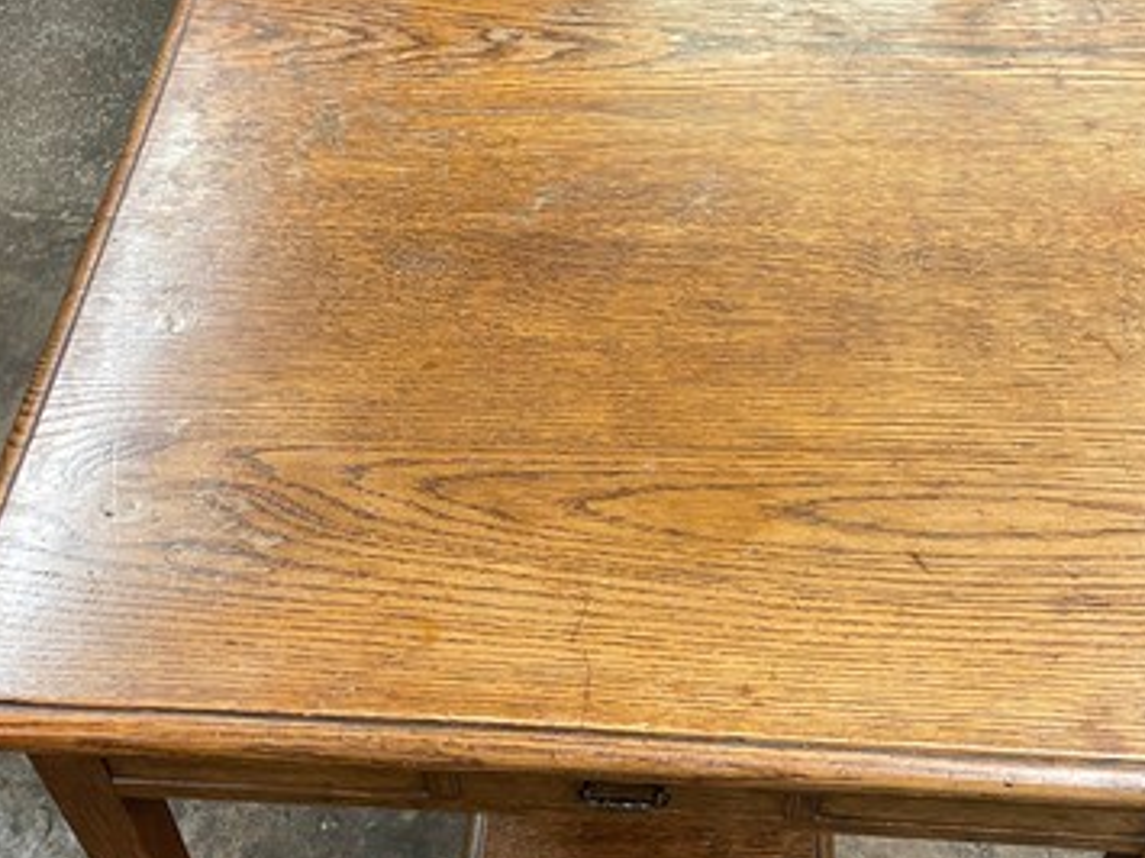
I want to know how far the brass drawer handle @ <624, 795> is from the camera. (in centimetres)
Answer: 104.9
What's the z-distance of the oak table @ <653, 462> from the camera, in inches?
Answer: 43.3
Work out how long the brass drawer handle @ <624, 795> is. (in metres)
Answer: 0.038
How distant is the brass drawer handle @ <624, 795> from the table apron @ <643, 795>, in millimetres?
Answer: 9
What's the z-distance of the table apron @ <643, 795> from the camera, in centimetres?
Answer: 104.8
